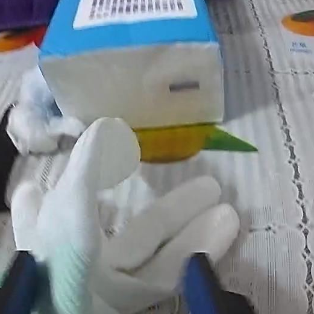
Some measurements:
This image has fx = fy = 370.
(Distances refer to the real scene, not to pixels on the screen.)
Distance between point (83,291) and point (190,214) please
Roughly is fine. 6 centimetres
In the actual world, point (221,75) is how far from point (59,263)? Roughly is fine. 12 centimetres
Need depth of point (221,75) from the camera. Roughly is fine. 18 centimetres
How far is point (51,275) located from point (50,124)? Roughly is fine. 11 centimetres
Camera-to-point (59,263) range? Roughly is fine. 11 centimetres
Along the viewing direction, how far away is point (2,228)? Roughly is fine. 17 centimetres
